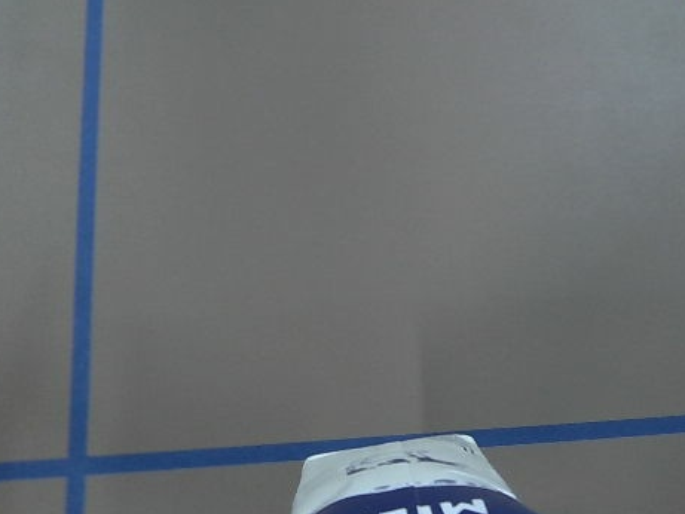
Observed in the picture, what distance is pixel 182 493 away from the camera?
37.8cm

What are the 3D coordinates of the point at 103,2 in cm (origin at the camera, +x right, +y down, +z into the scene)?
(-15.1, -16.1, 45.3)

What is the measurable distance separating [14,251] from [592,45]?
1.255 feet

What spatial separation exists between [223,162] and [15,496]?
0.22 m

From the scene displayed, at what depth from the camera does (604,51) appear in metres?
0.45

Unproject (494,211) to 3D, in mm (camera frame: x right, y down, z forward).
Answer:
(94, -28, 424)

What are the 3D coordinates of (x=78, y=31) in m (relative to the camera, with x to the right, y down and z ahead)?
(-0.164, -0.140, 0.447)

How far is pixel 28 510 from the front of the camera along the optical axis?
1.227 feet

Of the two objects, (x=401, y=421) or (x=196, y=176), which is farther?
(x=196, y=176)

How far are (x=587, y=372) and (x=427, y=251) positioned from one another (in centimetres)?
11.9

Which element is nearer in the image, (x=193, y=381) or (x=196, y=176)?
(x=193, y=381)

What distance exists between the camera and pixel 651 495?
1.253 ft

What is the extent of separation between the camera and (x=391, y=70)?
446mm

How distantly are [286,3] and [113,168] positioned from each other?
153 millimetres

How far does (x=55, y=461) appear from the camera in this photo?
0.38 metres

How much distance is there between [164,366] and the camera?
395mm

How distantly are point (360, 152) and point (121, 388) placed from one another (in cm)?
19.7

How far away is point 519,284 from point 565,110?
12.1 cm

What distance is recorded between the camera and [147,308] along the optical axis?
40.3 centimetres

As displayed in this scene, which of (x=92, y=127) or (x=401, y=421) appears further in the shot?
(x=92, y=127)

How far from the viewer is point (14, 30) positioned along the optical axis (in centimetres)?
44.6
